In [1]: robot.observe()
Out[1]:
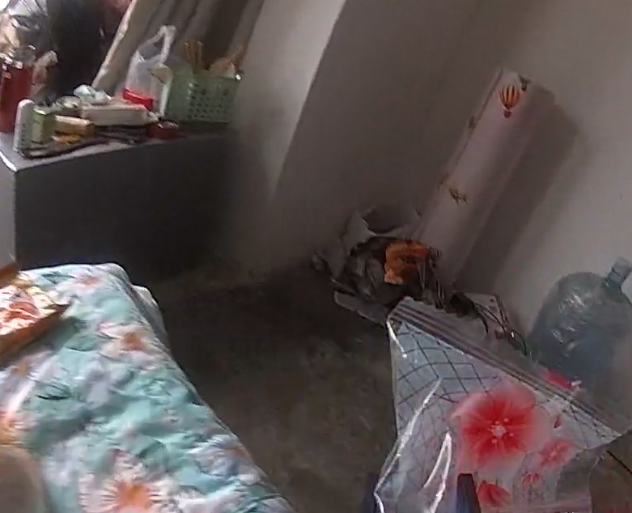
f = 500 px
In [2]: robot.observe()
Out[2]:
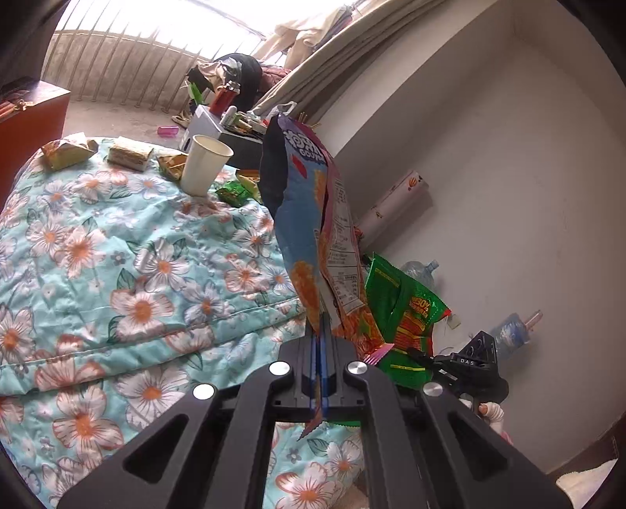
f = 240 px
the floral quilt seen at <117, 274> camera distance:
18 centimetres
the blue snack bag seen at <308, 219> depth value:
12 centimetres
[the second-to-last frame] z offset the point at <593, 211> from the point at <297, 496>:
47 centimetres
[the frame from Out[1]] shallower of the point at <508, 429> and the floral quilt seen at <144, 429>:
the point at <508, 429>
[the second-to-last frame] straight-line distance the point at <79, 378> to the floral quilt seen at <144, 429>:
7 centimetres
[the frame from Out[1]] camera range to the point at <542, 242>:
145 centimetres
